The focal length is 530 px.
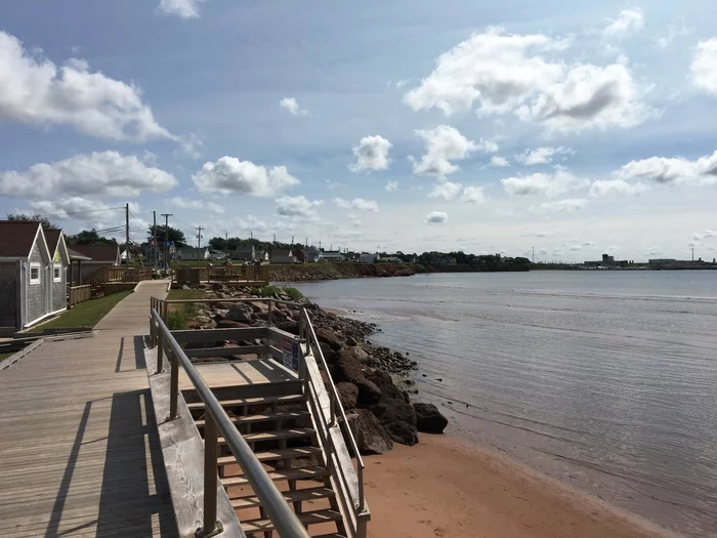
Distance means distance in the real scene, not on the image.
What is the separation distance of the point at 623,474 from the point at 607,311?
42645 mm

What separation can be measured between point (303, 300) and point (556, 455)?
2723cm

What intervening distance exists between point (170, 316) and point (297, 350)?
867 cm

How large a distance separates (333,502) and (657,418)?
39.3 feet

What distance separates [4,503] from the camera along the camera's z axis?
165 inches

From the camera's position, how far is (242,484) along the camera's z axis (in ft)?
21.7

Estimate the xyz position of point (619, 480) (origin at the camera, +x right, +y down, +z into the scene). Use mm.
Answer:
(5474, 4431, 11094)

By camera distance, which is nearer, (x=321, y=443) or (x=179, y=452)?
(x=179, y=452)

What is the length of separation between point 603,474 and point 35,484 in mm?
10838

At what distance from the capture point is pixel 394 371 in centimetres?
2097

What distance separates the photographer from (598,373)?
2123 centimetres

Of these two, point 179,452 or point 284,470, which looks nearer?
point 179,452

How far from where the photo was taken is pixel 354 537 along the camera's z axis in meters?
6.16

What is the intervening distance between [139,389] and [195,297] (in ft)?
61.3

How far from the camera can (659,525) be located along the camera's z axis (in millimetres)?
9273

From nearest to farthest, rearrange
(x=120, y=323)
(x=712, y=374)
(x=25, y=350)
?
1. (x=25, y=350)
2. (x=120, y=323)
3. (x=712, y=374)

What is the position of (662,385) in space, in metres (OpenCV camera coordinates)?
(10.93, 4.20, 19.02)

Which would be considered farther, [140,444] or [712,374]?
[712,374]

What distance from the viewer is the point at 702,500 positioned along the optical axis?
1012cm

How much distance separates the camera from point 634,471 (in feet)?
37.7

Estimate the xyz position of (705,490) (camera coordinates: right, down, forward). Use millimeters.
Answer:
(6927, 4420, 10555)

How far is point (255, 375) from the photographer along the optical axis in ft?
28.5

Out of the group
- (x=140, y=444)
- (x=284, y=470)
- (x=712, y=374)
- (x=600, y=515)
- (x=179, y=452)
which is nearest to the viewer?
(x=179, y=452)
